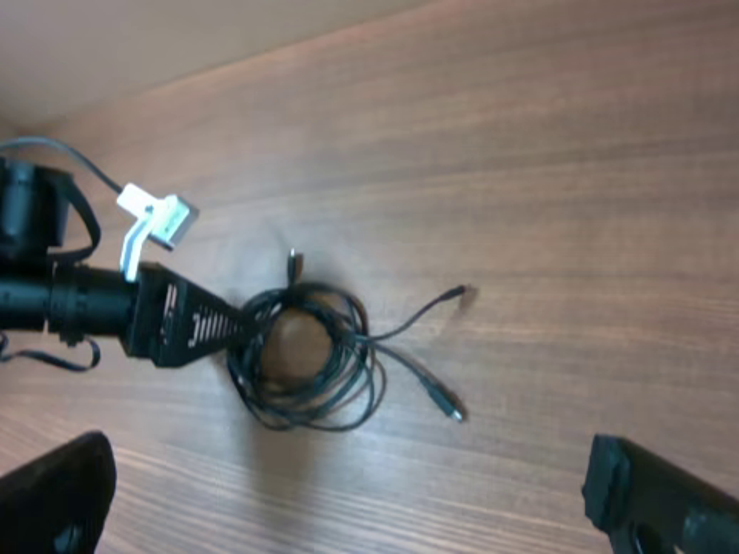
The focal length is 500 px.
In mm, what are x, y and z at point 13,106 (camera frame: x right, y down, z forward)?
(-644, -307, 878)

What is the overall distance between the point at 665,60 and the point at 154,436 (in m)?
0.568

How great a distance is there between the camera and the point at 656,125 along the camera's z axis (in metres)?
0.386

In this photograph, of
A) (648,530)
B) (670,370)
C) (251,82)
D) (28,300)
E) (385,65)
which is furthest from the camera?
(251,82)

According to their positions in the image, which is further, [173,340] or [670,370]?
[173,340]

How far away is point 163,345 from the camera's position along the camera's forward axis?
36.6cm

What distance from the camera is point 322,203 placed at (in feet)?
1.672

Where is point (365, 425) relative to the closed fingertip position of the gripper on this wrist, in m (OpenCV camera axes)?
(-0.001, 0.083, 0.302)

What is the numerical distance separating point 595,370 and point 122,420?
45.7cm

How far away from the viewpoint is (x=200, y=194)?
0.607m

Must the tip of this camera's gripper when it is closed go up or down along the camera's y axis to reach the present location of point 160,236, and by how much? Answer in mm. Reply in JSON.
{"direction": "up", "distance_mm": 67}

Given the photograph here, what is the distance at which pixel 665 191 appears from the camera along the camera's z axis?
0.364 metres

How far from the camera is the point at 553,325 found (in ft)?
1.189

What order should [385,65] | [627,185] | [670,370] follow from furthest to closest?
[385,65]
[627,185]
[670,370]

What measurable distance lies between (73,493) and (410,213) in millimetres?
398

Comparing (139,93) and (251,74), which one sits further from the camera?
(139,93)

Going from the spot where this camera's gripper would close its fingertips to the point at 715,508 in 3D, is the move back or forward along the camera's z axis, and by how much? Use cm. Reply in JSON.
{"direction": "back", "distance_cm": 2.8}

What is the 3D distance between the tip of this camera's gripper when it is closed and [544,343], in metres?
0.295

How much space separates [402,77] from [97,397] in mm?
484

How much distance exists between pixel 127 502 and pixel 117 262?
29.8 centimetres

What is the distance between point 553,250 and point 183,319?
28.4 cm

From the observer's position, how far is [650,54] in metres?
0.412

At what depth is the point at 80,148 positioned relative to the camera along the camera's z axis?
0.797 metres

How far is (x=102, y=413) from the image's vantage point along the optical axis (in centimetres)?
53.6

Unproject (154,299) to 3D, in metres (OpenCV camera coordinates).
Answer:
(-0.162, 0.017, 0.372)

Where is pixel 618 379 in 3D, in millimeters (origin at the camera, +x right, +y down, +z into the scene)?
(163, 67, 331)

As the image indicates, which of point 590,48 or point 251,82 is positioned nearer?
point 590,48
